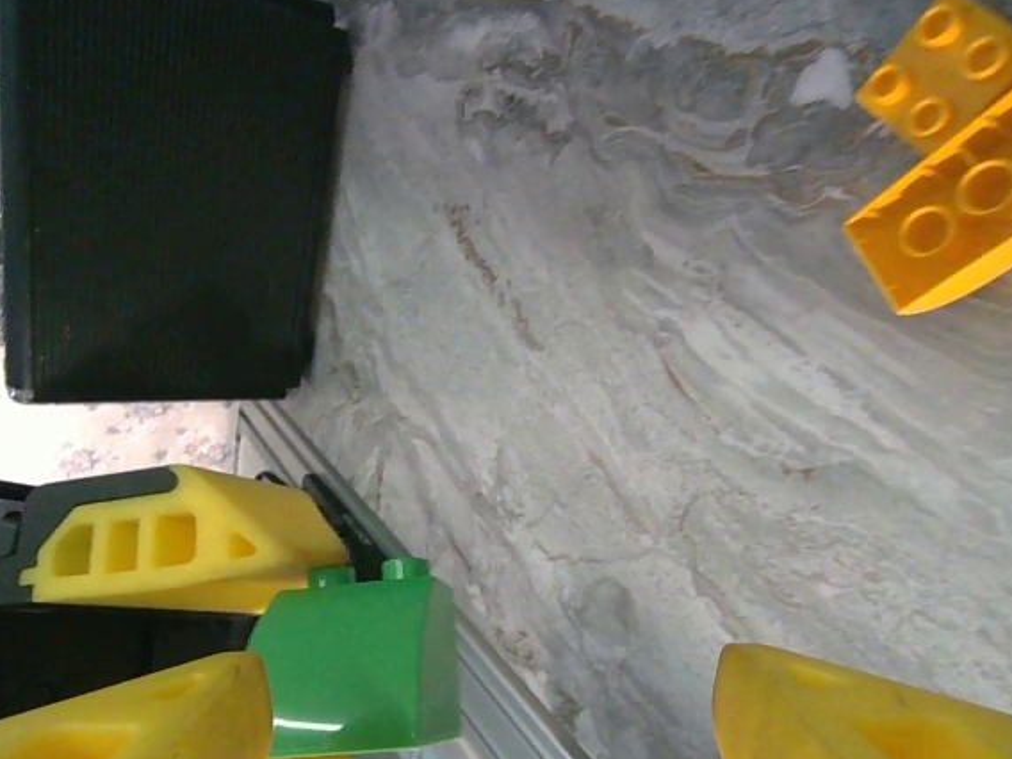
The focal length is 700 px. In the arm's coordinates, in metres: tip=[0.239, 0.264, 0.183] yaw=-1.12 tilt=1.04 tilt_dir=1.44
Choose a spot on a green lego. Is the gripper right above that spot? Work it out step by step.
Green lego: at (360, 667)
Spot straight below the gripper: (993, 555)
Offset right in the image ≈ -0.027 m
Offset up in the image ≈ -0.003 m
Image right, in the arm's axes = (cos(yaw), sin(yaw)) = (cos(-1.12), sin(-1.12)) = (0.436, -0.900)
Image up, in the arm's axes = (-sin(yaw), cos(yaw)) = (0.900, 0.436)
Move = offset right × image right + offset up × image up = -0.027 × (0.436, -0.900) + (-0.003) × (0.900, 0.436) = (-0.014, 0.023) m
New position = tip + move = (0.239, 0.264) + (-0.014, 0.023) = (0.225, 0.287) m
Length of the move = √((-0.014)² + 0.023²) = 0.027 m
Lined up (within 0.02 m)? 0.027 ≥ 0.02, so no
